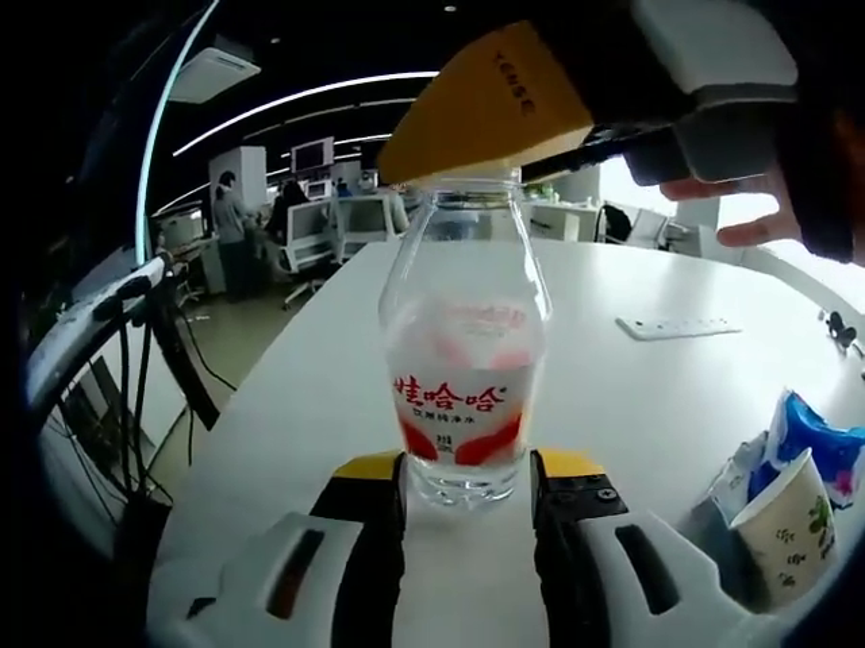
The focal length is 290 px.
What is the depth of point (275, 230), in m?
2.115
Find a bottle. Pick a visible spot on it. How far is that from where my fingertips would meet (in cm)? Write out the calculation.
Where the fingertips would meet: pixel (453, 442), depth ≈ 12.4 cm
Bottle: pixel (464, 307), depth ≈ 7.6 cm
Ahead = object depth − fingertip depth = 7.6 − 12.4 = -4.8 cm
Right of the fingertips ≈ 0.4 cm
Down from the fingertips ≈ -5.7 cm
Straight-line distance = √(ahead² + right² + down²) = √((-4.8)² + 0.4² + (-5.7)²) = 7.5 cm
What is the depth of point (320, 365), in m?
0.264
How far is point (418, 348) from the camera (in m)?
0.080
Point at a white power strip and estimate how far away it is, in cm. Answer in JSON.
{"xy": [641, 330], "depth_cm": 31.9}
